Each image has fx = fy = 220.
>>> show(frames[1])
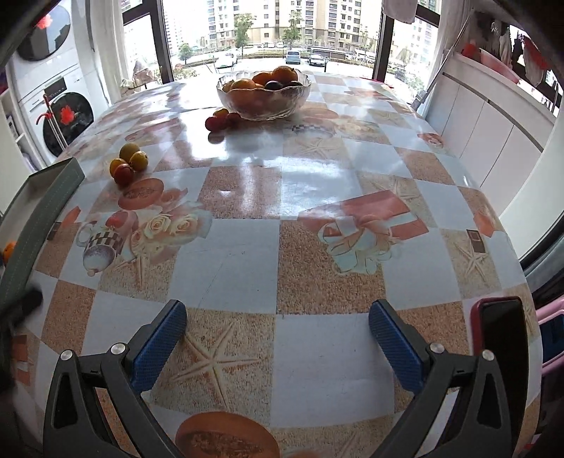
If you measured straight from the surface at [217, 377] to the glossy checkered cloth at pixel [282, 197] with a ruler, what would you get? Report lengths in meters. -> 0.130
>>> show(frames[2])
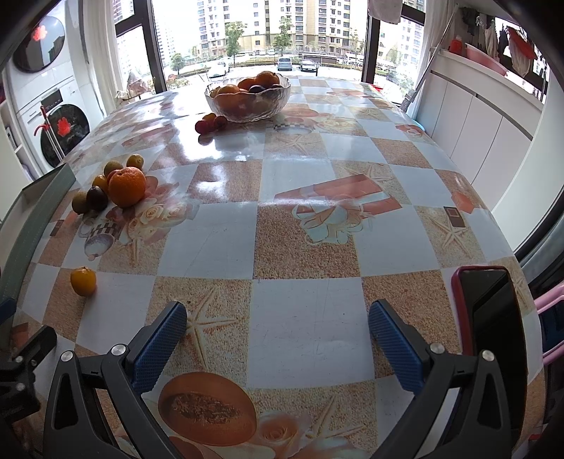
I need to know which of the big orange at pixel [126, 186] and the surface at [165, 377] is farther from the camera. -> big orange at pixel [126, 186]
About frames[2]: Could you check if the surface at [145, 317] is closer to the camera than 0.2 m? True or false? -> True
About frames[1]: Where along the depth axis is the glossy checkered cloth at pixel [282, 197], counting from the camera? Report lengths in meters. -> 0.163
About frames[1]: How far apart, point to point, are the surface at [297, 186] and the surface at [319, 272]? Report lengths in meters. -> 0.076
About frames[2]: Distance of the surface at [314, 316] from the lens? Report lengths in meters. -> 0.113
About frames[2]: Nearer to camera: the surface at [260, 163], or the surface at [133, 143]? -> surface at [260, 163]
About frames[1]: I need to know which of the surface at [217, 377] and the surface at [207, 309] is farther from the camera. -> surface at [207, 309]
